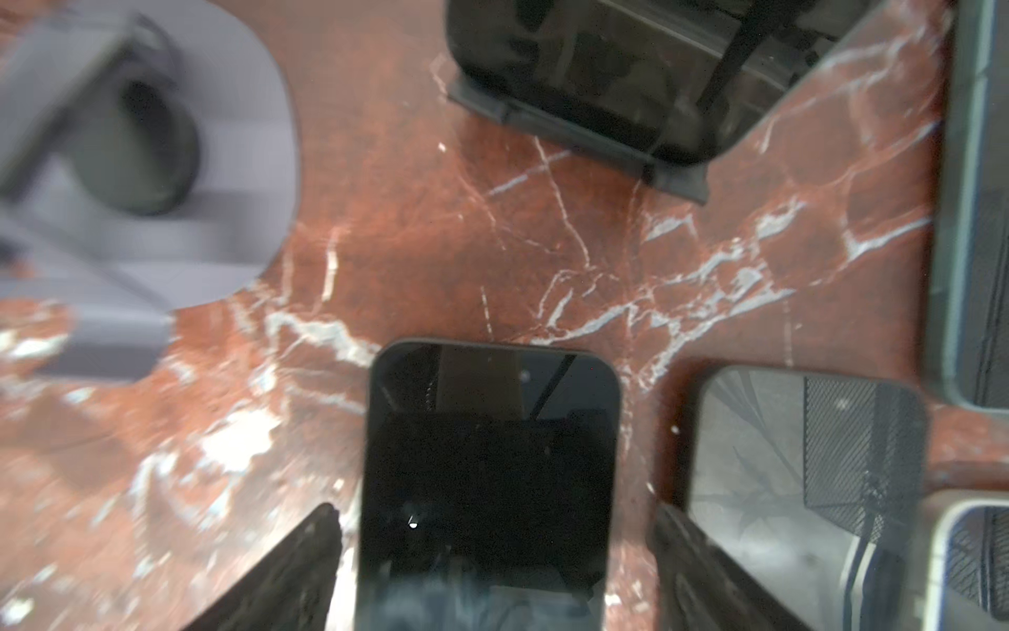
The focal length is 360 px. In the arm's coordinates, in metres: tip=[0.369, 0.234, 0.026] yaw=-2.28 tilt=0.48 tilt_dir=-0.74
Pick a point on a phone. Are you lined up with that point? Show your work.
Phone: at (502, 487)
Going straight down, the gripper lands at: (486, 506)
Offset right in the image ≈ 0.005 m
Offset up in the image ≈ 0.005 m
Image right, in the arm's axes = (cos(yaw), sin(yaw)) = (cos(-2.28), sin(-2.28)) = (-0.651, -0.759)
Image up, in the arm's axes = (-sin(yaw), cos(yaw)) = (0.759, -0.651)
Move = offset right × image right + offset up × image up = 0.005 × (-0.651, -0.759) + 0.005 × (0.759, -0.651) = (0.001, -0.007) m
Goal = tip + move = (0.369, 0.234) + (0.001, -0.007) = (0.370, 0.227) m
Length of the move = √(0.001² + (-0.007)²) = 0.007 m
Lined up (within 0.02 m)? 0.007 < 0.02, so yes
